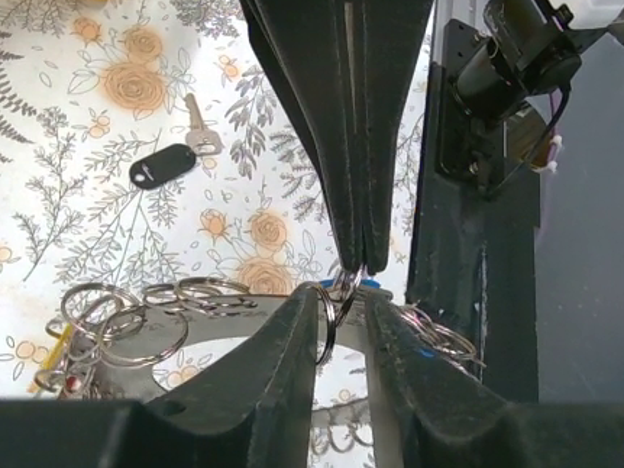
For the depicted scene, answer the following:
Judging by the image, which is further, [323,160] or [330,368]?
[330,368]

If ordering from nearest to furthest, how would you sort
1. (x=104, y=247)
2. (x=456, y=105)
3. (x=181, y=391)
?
(x=181, y=391) → (x=104, y=247) → (x=456, y=105)

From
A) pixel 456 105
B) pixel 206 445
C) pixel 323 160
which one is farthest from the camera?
pixel 456 105

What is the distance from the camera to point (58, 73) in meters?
0.397

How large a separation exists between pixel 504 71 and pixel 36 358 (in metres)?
0.417

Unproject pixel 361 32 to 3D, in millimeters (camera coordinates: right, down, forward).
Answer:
(10, -40, 112)

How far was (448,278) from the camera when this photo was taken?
17.77 inches

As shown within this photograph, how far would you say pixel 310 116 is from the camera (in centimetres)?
12.2

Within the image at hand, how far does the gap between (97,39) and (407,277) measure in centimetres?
28.9

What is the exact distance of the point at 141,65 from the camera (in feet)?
1.394

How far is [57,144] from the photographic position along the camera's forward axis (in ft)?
1.234

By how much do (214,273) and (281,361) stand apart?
29.1 cm

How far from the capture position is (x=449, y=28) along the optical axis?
0.578 m

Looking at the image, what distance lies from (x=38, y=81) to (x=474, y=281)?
35.4 cm

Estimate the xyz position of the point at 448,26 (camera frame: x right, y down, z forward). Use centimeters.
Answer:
(14.1, -21.4, 57.8)

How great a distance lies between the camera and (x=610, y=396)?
18.35 inches

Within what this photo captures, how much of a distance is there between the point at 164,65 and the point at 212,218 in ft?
0.421

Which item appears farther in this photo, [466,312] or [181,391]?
[466,312]

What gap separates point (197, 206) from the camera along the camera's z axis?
395mm

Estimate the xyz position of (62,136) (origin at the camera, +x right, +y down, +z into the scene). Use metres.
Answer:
(-0.162, -0.063, 0.379)

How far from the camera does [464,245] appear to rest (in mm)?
472

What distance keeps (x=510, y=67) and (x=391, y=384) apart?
42.7 centimetres
